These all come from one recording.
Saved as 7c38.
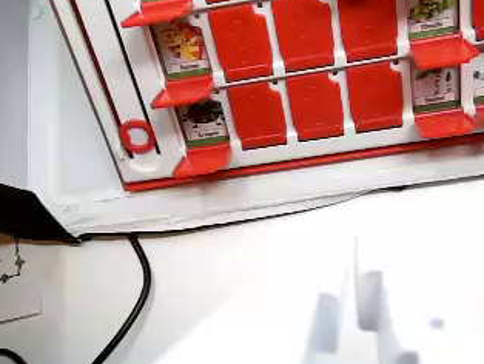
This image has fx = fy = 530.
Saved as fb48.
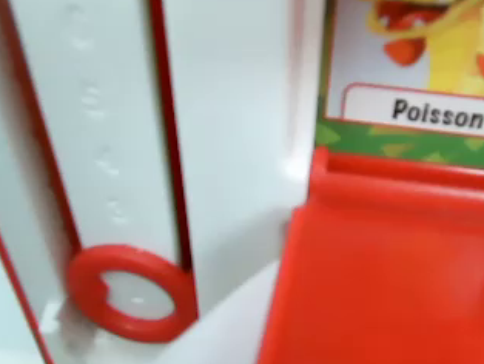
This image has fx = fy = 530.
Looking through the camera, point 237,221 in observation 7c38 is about 32 centimeters away.
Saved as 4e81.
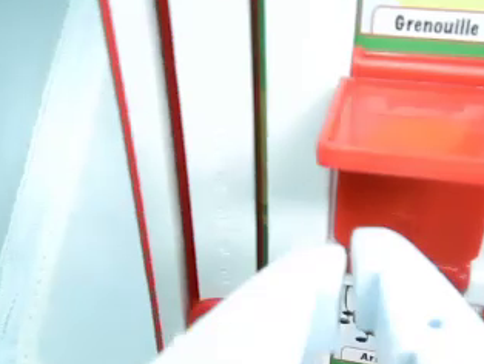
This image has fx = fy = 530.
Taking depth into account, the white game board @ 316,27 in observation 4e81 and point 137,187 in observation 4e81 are 5 centimeters apart.
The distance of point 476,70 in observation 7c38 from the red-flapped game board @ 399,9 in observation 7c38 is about 5 centimeters.
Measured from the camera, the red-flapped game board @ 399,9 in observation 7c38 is 26 centimeters away.
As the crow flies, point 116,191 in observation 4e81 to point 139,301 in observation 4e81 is 4 centimeters.
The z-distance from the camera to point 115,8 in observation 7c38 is 27 centimeters.
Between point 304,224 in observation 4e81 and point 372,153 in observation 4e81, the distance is 4 centimeters.
